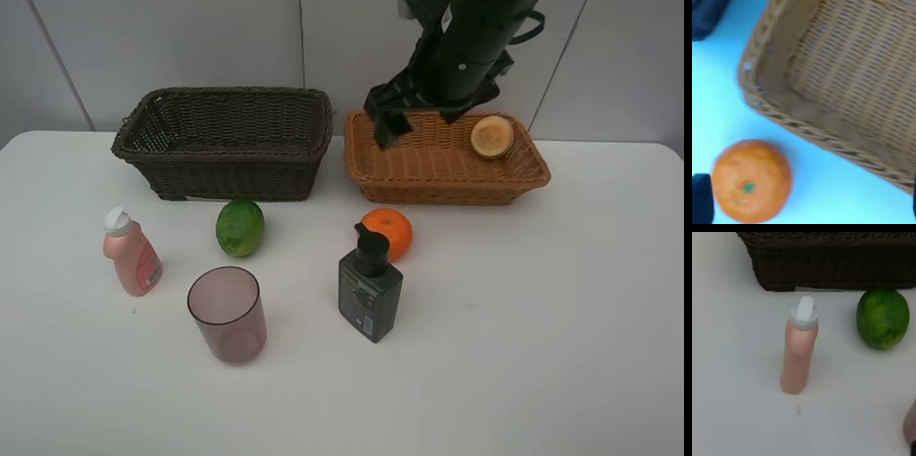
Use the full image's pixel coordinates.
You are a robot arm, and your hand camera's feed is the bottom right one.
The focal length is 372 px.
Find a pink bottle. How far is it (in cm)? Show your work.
Pixel: (798, 349)
Edges: (785, 342), (813, 348)
Size in pixels = √((813 - 785)² + (348 - 342)²) = 29 px
Physical size ≈ 2.9 cm
Distance = focal length · physical size / size in pixels = 372 · 2.9 / 29 = 37.2 cm
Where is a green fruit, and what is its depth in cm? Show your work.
Pixel: (883, 318)
Edges: (883, 288), (883, 349)
Size in pixels = 349 - 288 = 61 px
Physical size ≈ 7.5 cm
Distance = focal length · physical size / size in pixels = 372 · 7.5 / 61 = 45.7 cm
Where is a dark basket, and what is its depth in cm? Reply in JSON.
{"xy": [846, 250], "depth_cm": 47.1}
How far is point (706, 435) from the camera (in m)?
0.397
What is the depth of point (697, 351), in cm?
46.1
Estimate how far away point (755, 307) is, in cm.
51.2
